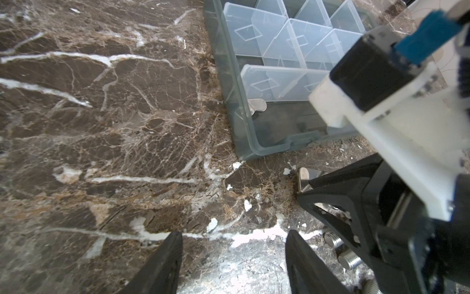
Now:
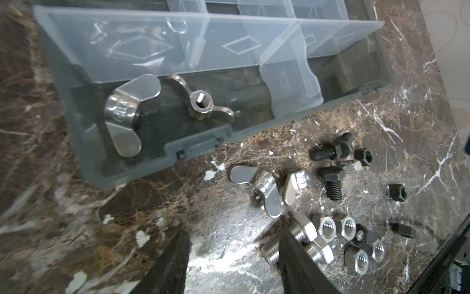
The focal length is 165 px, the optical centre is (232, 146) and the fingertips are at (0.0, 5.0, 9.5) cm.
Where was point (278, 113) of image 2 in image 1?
[332, 134]
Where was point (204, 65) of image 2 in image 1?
[285, 97]
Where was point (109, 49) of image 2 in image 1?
[251, 84]
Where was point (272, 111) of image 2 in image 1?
[326, 132]
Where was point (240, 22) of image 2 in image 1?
[321, 74]
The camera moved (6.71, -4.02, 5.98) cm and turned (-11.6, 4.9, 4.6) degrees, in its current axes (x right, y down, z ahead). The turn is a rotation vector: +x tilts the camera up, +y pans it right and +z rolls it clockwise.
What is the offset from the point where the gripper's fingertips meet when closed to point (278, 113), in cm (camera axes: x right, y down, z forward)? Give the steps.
Match in image 1: (332, 134)
Lens distortion: small
Without the rotation = (332, 134) rotated by (11.6, -4.9, -4.6) degrees = (315, 93)
Disparity in x = 315 - 278 = 37 px
Pixels from centre = 315 - 232 = 83 px
Depth = (focal length * move right - pixels from centre * move ahead) / disparity = (165 * 6.71 - 83 * 5.98) / 37 = (1107.15 - 496.34) / 37 = 610.81 / 37 = 16.5 cm
Right of the camera ≈ 4.6 cm
Down from the camera ≈ -3.1 cm
From the fingertips = (right, down, depth) - fingertips = (4.6, -3.1, 16.5) - (0.0, 5.0, 9.5) = (4.6, -8.1, 7.0) cm
If I closed now, would that point be between the fingertips? no
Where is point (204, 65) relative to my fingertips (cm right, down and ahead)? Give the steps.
Match in image 1: (285, 97)
Lens distortion: small
Without the rotation = (285, 97) rotated by (11.6, -4.9, -4.6) degrees = (268, 56)
Disparity in x = 268 - 204 = 64 px
Pixels from centre = 268 - 232 = 36 px
Depth = (focal length * move right - pixels from centre * move ahead) / disparity = (165 * 6.71 - 36 * 5.98) / 64 = (1107.15 - 215.28) / 64 = 891.87 / 64 = 13.9 cm
Right of the camera ≈ -2.4 cm
Down from the camera ≈ -6.4 cm
From the fingertips = (right, down, depth) - fingertips = (-2.4, -6.4, 13.9) - (0.0, 5.0, 9.5) = (-2.4, -11.4, 4.4) cm
If I closed now, would that point be between the fingertips? no
